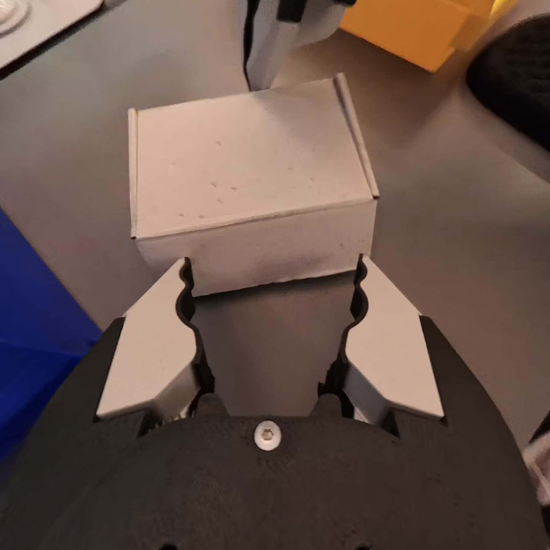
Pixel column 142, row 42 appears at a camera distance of 26.5 cm.
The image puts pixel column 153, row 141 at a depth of 15.8 cm.
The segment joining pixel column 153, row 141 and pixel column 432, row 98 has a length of 25.9 cm.
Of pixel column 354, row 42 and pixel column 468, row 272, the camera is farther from pixel column 354, row 42.
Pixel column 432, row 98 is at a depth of 22.6 cm.
